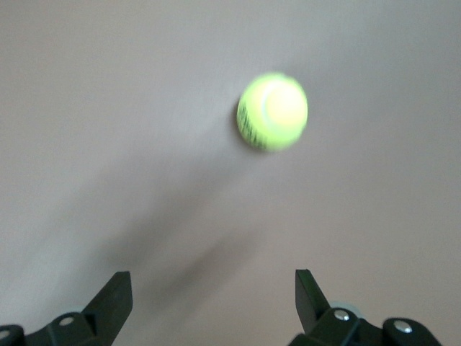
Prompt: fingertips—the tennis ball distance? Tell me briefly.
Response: 15.9 cm in a straight line.

